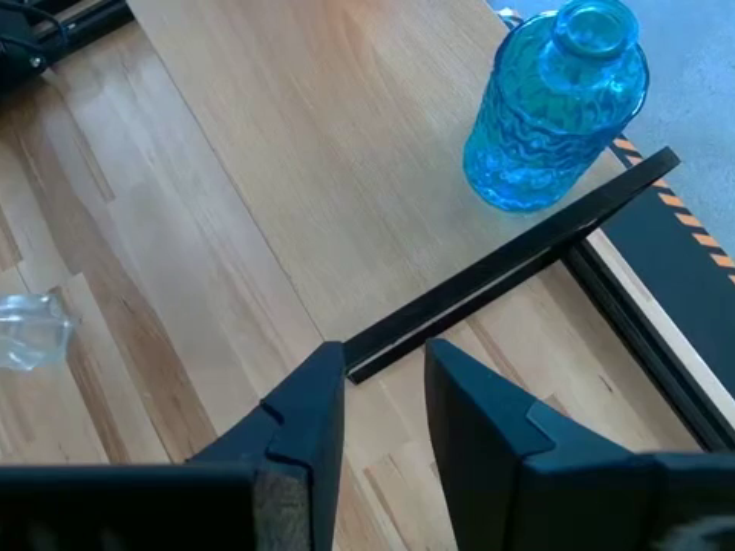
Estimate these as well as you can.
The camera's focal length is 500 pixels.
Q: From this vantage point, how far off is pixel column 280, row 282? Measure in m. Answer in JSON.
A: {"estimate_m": 0.429}
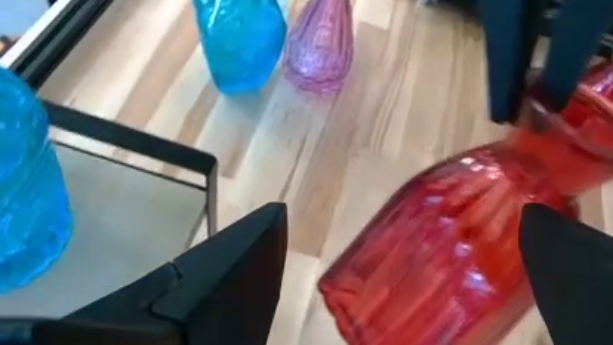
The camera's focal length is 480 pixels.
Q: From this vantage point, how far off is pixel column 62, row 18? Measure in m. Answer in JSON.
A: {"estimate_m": 0.463}
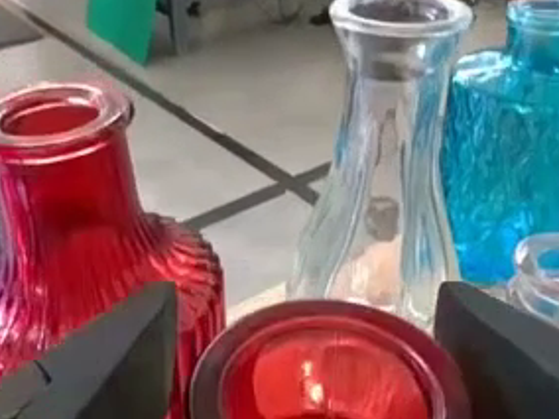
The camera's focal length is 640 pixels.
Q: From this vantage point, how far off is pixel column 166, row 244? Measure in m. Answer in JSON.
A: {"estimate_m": 0.132}
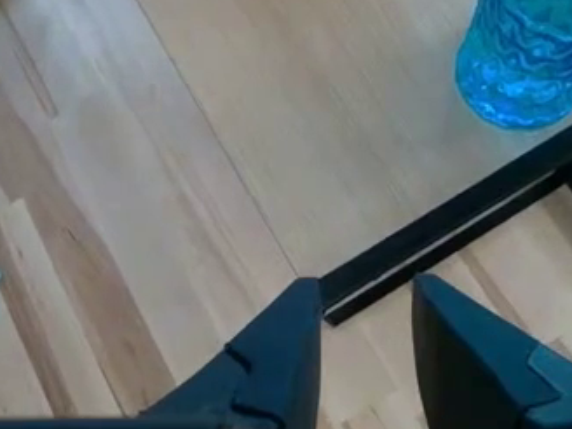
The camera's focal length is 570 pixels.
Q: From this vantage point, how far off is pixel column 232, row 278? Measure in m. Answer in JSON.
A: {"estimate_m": 0.424}
